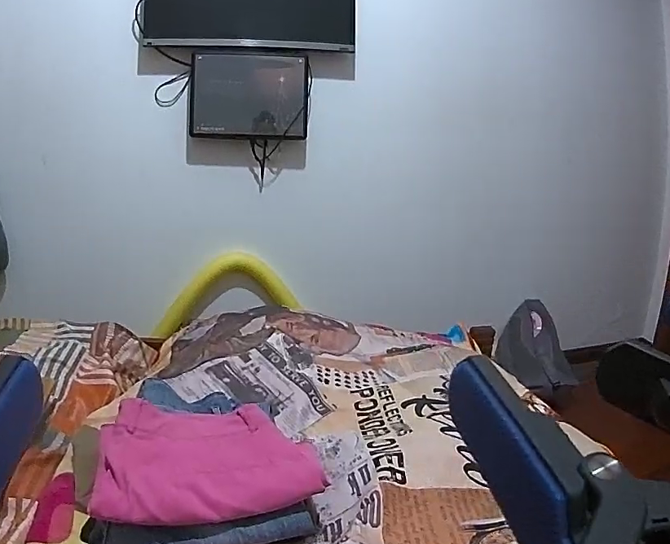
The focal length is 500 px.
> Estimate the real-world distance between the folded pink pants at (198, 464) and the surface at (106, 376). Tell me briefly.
Somewhere around 2 ft.
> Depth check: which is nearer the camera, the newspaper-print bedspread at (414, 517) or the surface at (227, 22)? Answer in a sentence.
It looks like the newspaper-print bedspread at (414, 517) is nearer.
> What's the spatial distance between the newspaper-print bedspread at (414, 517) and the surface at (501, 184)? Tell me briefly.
About 5 ft apart.
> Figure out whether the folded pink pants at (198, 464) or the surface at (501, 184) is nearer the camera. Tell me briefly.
the folded pink pants at (198, 464)
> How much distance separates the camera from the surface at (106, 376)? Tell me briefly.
Roughly 3 ft.
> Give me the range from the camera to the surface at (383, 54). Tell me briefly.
Roughly 6 ft.
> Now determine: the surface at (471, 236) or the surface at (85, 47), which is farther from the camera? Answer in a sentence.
The surface at (471, 236) is farther.
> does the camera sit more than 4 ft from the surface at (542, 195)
Yes.
